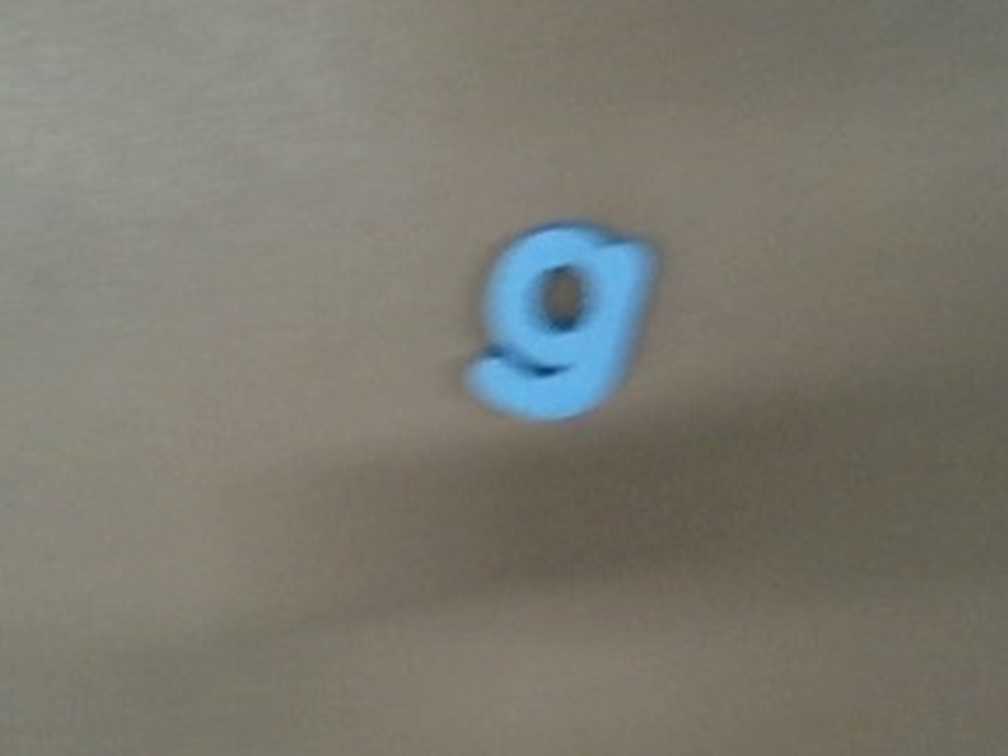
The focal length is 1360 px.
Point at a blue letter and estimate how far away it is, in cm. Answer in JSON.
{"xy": [547, 372], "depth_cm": 23.2}
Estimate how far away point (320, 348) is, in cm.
23.9
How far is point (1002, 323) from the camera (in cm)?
23.2
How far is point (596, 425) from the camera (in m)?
0.239
